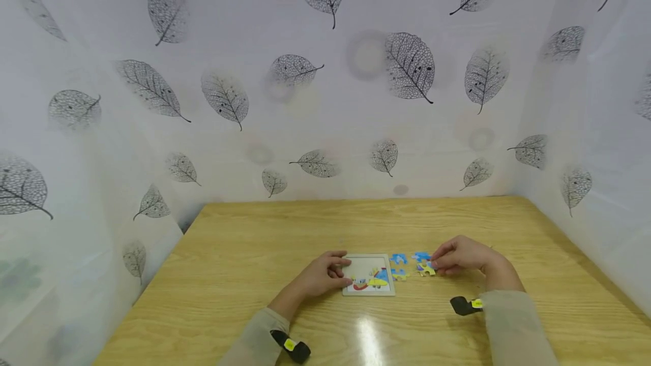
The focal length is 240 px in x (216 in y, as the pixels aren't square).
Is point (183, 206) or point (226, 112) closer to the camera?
point (226, 112)

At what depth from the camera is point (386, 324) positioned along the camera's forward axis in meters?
0.446

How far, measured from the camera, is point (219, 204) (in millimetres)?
774

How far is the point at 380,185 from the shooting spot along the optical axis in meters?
0.715

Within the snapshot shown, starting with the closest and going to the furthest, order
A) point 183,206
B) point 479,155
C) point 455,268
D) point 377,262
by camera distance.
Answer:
point 455,268, point 377,262, point 479,155, point 183,206

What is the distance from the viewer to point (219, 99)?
0.567m

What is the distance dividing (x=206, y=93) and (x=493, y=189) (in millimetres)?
824

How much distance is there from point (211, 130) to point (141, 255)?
14.33 inches

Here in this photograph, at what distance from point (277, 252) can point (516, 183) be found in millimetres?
690

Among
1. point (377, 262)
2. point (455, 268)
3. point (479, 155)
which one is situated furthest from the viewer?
point (479, 155)

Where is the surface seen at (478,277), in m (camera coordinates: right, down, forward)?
(0.321, 0.222, 0.506)

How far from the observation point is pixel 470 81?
0.527 metres

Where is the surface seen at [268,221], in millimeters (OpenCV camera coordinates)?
(-167, 125, 698)

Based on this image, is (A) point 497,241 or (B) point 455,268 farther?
(A) point 497,241

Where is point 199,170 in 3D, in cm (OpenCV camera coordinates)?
(-37.3, -4.2, 70.7)

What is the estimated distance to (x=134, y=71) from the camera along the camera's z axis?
53.6cm

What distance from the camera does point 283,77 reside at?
53.2cm

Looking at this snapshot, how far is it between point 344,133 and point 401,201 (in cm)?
29.6

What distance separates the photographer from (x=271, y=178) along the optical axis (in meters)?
0.718

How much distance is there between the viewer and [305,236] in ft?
2.108

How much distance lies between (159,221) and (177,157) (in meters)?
0.200

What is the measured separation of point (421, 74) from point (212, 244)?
2.238 ft

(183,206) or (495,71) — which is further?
(183,206)
